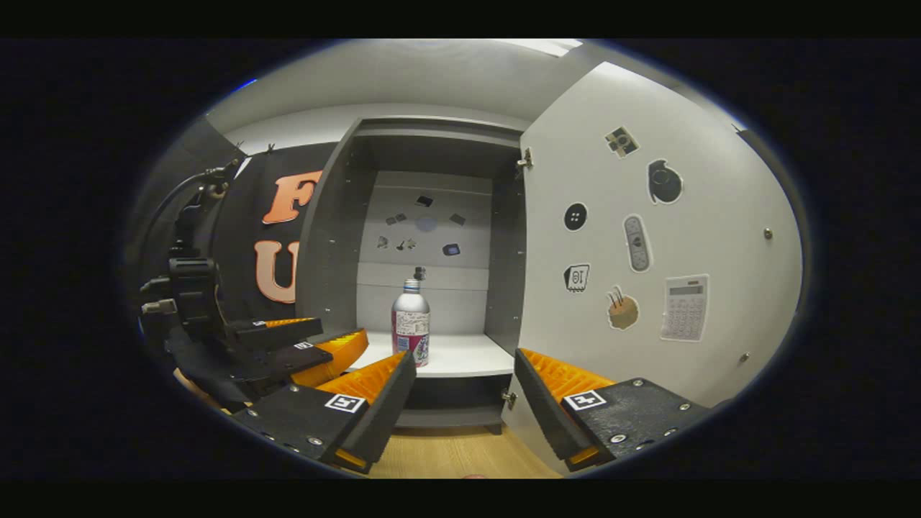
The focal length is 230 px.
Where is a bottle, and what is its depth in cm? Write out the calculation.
Position in the image: (411, 323)
Edge pixels: (391, 323), (429, 323)
Span in the image = 429 - 391 = 38 px
True span ≈ 6.7 cm
Depth = focal length · true span / span in the image = 230 · 6.7 / 38 = 40.6 cm
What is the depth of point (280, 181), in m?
0.748
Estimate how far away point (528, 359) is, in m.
0.130
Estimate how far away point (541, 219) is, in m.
0.341
